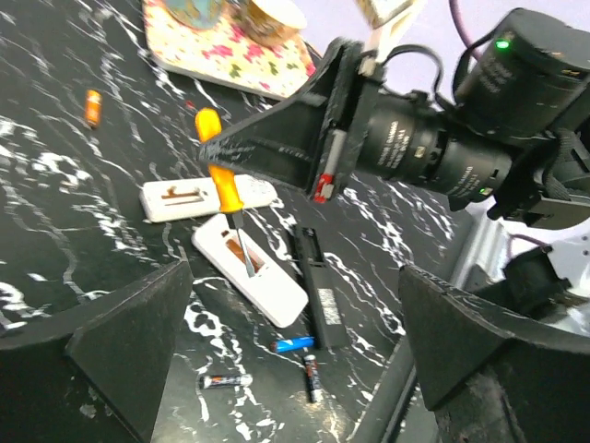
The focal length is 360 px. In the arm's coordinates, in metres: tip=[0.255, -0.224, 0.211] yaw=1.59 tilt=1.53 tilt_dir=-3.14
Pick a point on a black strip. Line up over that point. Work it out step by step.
Black strip: at (318, 295)
Going straight down, the gripper lands at: (169, 382)
Gap right in the picture: about 0.135 m
Gap up in the picture: about 0.105 m
Picture right, in the arm's axes = (cos(yaw), sin(yaw)) = (cos(1.59), sin(1.59)) = (-0.019, 1.000)
Picture up, in the arm's axes = (-sin(yaw), cos(yaw)) = (-1.000, -0.019)
Move = gap right * picture right + gap up * picture up = 0.135 * (-0.019, 1.000) + 0.105 * (-1.000, -0.019) = (-0.108, 0.133) m
Target = tip + move = (0.255, -0.224) + (-0.108, 0.133) = (0.147, -0.091) m
Length of the move = sqrt((-0.108)^2 + 0.133^2) = 0.171 m
Already lined up (within 0.02 m)? 0.171 >= 0.02, so no
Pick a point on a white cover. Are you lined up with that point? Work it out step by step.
White cover: at (198, 197)
Going straight down, the gripper lands at: (169, 382)
Gap right in the picture: about -0.015 m, after correcting for the viewing angle (in raw pixels, the point is right of the landing spot)
Gap up in the picture: about 0.179 m
Picture right, in the arm's axes = (cos(yaw), sin(yaw)) = (cos(1.59), sin(1.59)) = (-0.019, 1.000)
Picture up, in the arm's axes = (-sin(yaw), cos(yaw)) = (-1.000, -0.019)
Move = gap right * picture right + gap up * picture up = -0.015 * (-0.019, 1.000) + 0.179 * (-1.000, -0.019) = (-0.179, -0.018) m
Target = tip + move = (0.255, -0.224) + (-0.179, -0.018) = (0.076, -0.242) m
Length of the move = sqrt((-0.179)^2 + (-0.018)^2) = 0.180 m
Lined up (within 0.02 m)? 0.180 >= 0.02, so no
